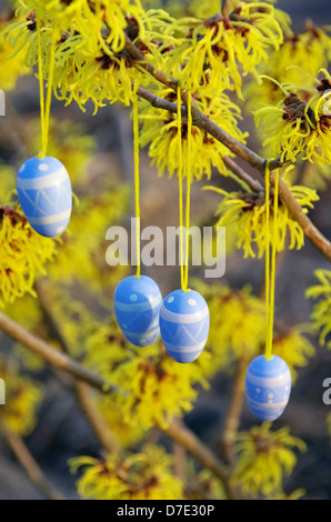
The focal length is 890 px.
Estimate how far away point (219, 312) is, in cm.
62.8
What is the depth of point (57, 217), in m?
0.402
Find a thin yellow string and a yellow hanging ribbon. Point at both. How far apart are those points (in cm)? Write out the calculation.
Thin yellow string: at (179, 184), depth: about 41.5 cm
Yellow hanging ribbon: at (181, 189), depth: about 41.1 cm
Gap across the image: about 0.3 cm
Depth gap = 41.5 - 41.1 = 0.4 cm
Distance = sqrt(gap across the image^2 + depth gap^2) = sqrt(0.3^2 + 0.4^2) = 0.5 cm
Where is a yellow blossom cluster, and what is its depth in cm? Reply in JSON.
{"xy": [142, 378], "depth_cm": 54.4}
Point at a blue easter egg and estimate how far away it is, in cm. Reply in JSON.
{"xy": [44, 194], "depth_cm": 39.4}
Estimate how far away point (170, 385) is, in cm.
54.4
